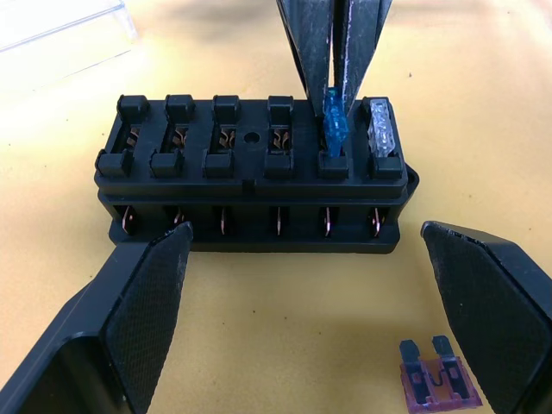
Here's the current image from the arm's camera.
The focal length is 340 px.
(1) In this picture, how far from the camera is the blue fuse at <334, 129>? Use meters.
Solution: Approximately 0.091 m.
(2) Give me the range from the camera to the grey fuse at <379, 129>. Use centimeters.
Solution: The camera is 9.4 cm from the grey fuse at <379, 129>.
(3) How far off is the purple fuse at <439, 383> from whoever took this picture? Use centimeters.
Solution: It's 8.5 cm away.
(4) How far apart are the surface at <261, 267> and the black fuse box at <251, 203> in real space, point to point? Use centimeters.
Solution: My estimate is 2.4 cm.
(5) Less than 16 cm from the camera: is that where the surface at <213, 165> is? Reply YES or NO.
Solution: YES.
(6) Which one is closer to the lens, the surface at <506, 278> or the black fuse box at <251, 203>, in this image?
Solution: Going with the surface at <506, 278>.
